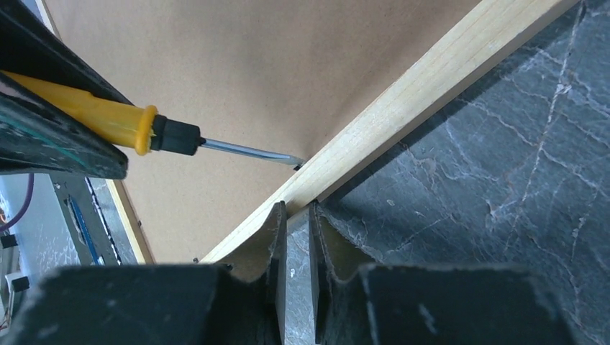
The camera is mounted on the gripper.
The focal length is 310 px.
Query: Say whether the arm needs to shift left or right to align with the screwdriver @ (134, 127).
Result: Left.
